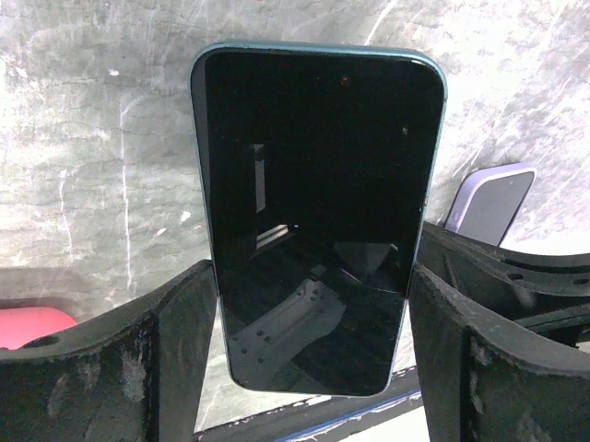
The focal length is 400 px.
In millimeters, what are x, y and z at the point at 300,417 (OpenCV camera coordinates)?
(6, 197, 397)

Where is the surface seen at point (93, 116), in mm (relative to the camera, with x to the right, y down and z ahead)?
(-74, -39, 154)

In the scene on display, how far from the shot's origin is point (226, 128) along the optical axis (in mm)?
117

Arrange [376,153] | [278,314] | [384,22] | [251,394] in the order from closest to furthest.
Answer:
1. [376,153]
2. [278,314]
3. [384,22]
4. [251,394]

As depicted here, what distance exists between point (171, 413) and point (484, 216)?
27.4cm

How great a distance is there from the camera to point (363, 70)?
0.352ft

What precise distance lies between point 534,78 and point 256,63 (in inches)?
8.91

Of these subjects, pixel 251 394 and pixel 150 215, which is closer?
pixel 150 215

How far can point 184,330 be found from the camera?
0.368 ft

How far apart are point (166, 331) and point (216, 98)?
63mm

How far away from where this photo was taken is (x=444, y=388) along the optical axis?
100 mm

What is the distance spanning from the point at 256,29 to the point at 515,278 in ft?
0.606

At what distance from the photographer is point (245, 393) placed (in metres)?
0.322

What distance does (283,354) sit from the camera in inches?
6.48

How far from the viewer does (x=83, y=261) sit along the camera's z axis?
18.8 cm

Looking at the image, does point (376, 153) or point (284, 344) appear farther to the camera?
point (284, 344)

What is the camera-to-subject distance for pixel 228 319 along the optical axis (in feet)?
0.520

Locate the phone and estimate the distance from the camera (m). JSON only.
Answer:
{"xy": [316, 184], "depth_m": 0.127}
